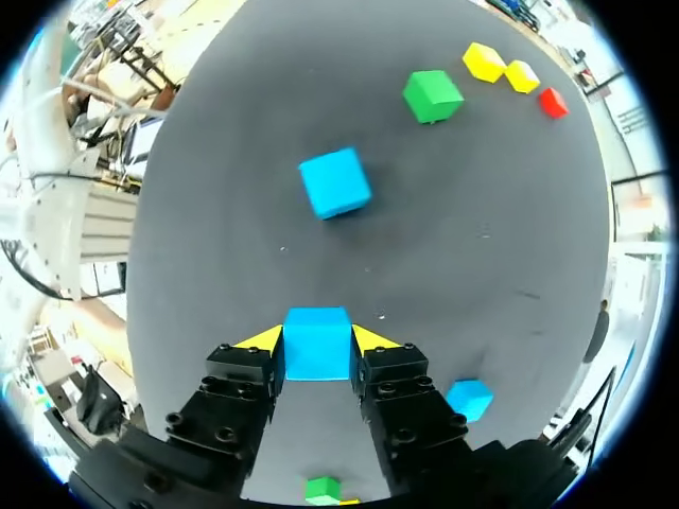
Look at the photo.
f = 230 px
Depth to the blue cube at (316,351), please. Approximately 0.090 m.
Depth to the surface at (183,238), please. Approximately 0.146 m.
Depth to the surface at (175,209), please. Approximately 0.146 m.
